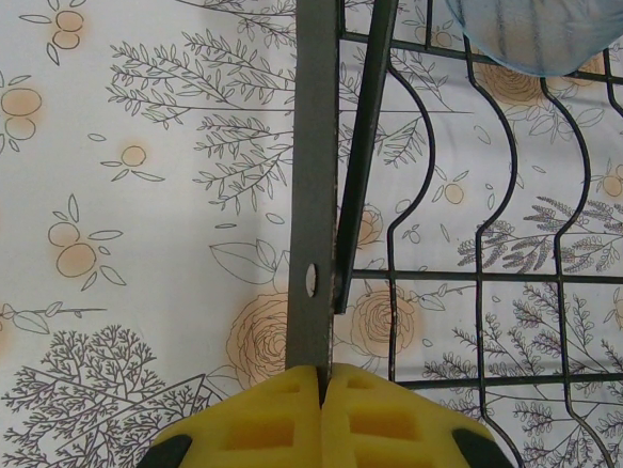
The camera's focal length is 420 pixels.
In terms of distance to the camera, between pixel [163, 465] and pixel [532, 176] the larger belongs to pixel [532, 176].
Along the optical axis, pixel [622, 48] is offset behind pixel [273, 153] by six centimetres.
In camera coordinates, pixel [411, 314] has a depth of seventeen centimetres.
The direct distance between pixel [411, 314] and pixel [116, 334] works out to eleven centimetres.
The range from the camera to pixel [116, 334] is fourteen centimetres.
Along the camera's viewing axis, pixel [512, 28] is nineteen centimetres out.
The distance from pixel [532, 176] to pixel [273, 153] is twelve centimetres.
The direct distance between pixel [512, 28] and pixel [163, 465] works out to twenty-two centimetres.
